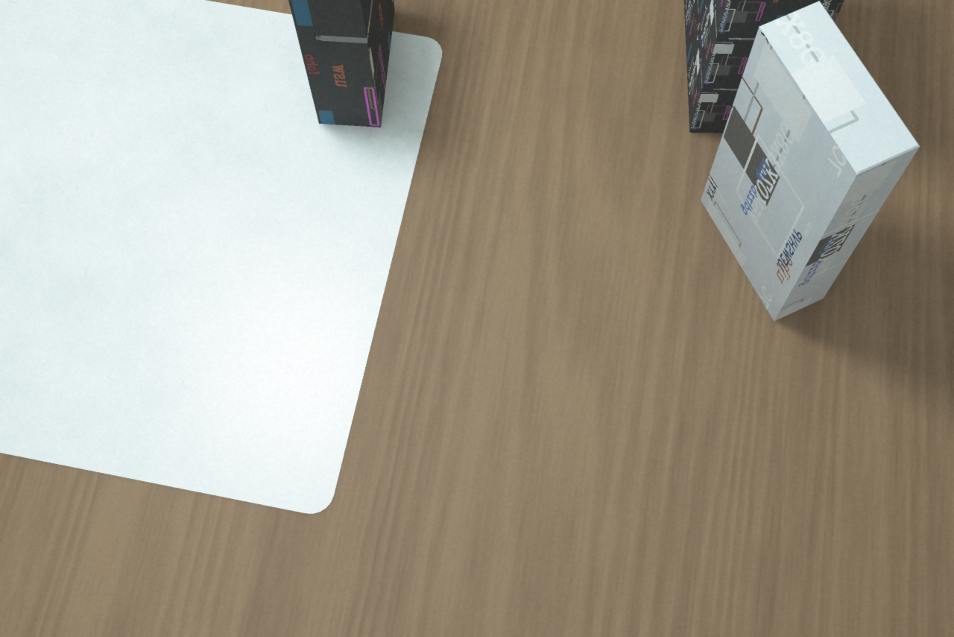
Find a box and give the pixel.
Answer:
(803, 159)

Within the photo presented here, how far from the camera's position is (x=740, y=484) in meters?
0.731

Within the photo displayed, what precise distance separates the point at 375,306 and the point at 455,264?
0.056 meters

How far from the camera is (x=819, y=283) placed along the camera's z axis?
73.5 cm

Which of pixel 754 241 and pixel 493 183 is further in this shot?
pixel 493 183

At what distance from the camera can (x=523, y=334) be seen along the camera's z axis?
0.766m

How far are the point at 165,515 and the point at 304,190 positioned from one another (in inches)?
8.61

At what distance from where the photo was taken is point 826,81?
2.001 ft

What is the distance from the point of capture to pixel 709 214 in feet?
2.605

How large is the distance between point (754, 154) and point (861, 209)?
0.239 feet

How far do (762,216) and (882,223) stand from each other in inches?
4.62

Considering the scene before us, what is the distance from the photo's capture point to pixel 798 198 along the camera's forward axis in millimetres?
662

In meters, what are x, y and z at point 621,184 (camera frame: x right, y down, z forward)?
(0.091, -0.085, 0.802)

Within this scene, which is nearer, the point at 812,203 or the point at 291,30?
the point at 812,203

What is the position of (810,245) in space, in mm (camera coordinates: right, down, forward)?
(177, -38, 673)

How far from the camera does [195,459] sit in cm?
73.9

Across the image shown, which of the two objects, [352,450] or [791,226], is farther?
[352,450]

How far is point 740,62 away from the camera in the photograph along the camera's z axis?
73.8 centimetres
